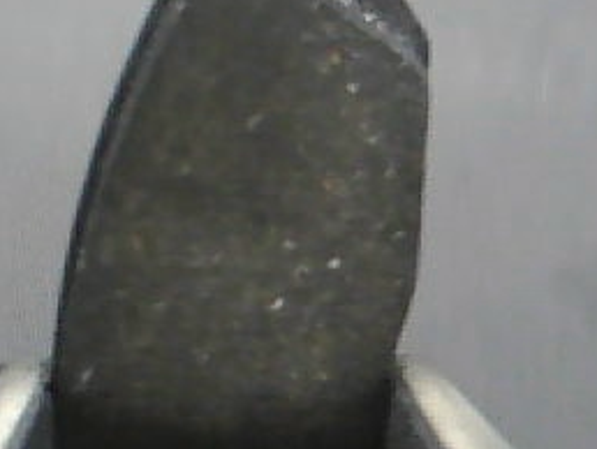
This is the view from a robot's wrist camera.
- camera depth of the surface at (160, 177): 10.8 cm
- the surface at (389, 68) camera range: 10.7 cm
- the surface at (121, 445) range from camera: 11.4 cm
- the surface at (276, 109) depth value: 10.7 cm
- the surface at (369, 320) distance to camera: 11.4 cm
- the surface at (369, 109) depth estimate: 10.8 cm
